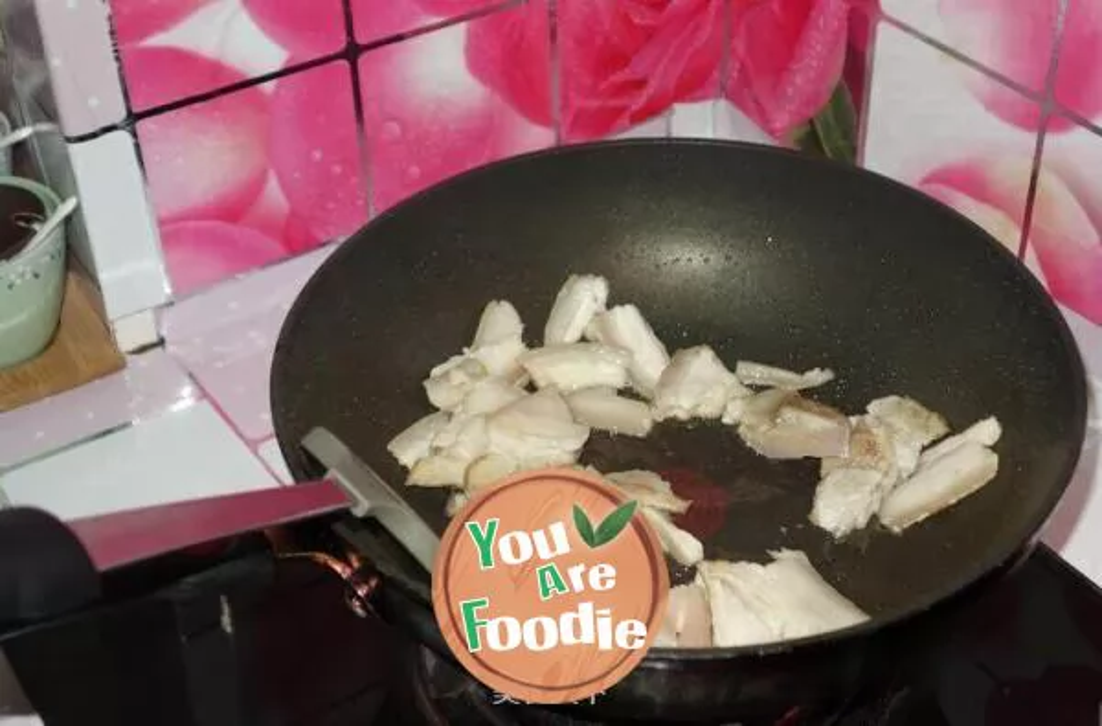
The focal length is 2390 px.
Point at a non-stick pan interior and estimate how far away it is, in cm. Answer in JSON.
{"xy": [724, 296], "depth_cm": 101.3}
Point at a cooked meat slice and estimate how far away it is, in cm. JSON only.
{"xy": [939, 486], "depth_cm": 91.4}
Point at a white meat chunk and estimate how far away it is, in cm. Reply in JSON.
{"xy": [774, 601], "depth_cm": 85.9}
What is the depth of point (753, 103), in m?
1.109
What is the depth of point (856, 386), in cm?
98.0
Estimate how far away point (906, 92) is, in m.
1.013
